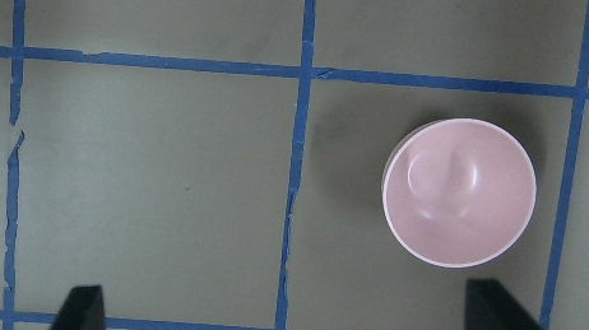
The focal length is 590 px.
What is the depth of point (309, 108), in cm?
50.5
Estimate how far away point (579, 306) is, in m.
0.529
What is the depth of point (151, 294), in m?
0.525
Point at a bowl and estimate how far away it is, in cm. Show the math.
Location: (459, 189)
Edge pixels: (383, 193), (536, 193)
Size in the image = 536 - 383 = 153 px
Real size ≈ 12.1 cm
Distance = focal length * real size / size in the image = 590 * 12.1 / 153 = 46.7 cm
